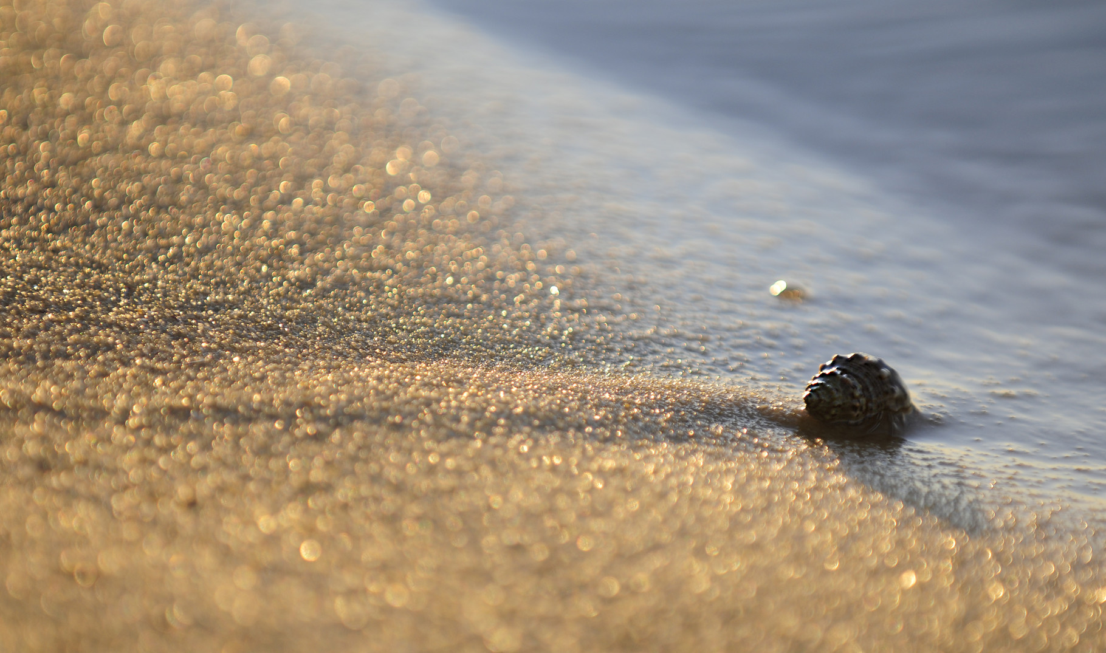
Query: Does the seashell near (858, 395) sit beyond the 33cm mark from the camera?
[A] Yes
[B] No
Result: B
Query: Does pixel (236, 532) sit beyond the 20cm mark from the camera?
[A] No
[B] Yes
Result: A
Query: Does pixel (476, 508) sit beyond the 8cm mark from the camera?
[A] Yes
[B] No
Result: A
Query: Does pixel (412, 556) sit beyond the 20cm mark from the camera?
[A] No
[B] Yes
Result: A
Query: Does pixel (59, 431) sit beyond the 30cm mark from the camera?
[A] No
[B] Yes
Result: A
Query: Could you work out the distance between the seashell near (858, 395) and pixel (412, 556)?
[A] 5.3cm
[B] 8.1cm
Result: B
